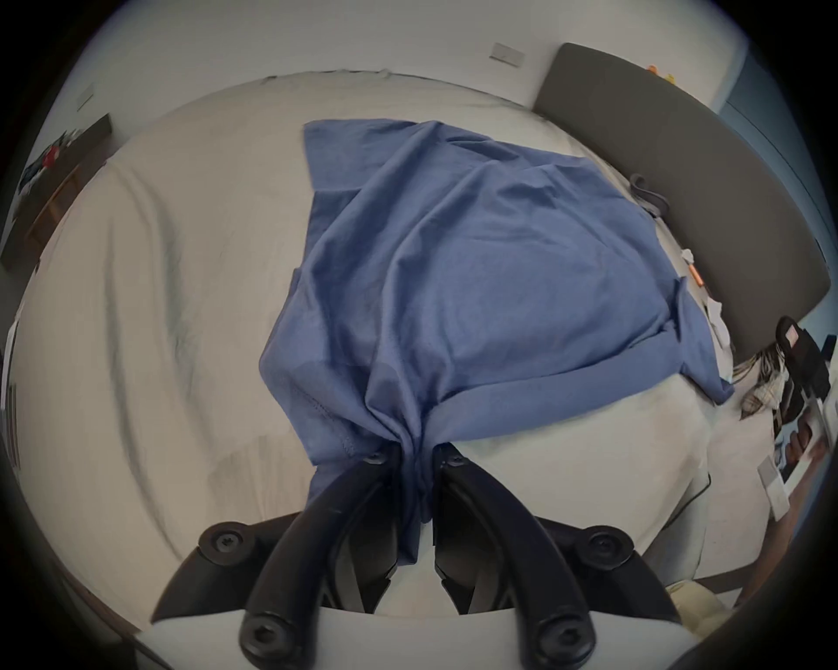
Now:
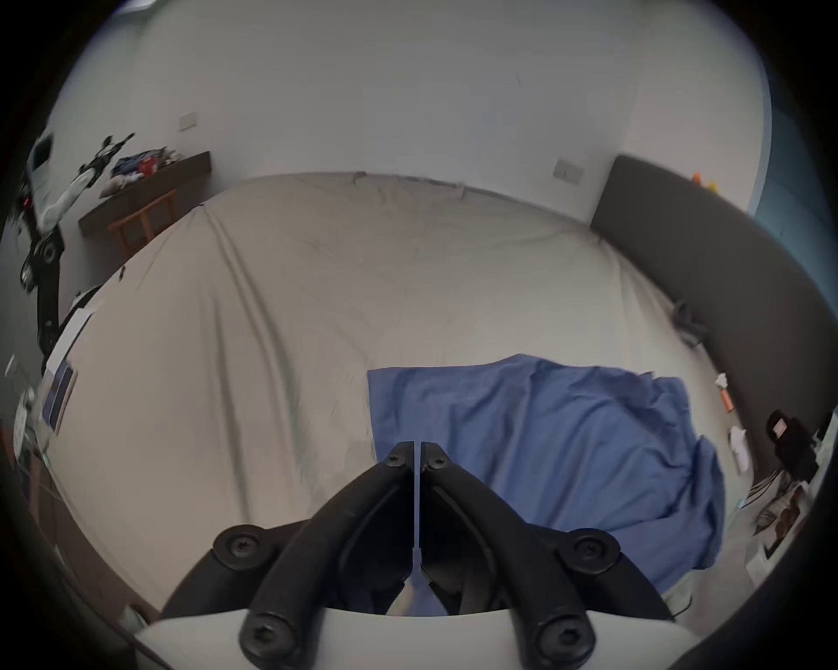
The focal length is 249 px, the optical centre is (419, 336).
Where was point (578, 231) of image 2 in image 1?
[519, 109]
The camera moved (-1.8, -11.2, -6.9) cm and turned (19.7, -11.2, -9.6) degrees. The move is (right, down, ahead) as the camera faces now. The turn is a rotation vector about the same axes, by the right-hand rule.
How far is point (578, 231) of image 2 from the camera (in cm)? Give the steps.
In image 1: (519, 109)
Lens distortion: too large to triangulate
Depth by eye ≈ 94.5 cm
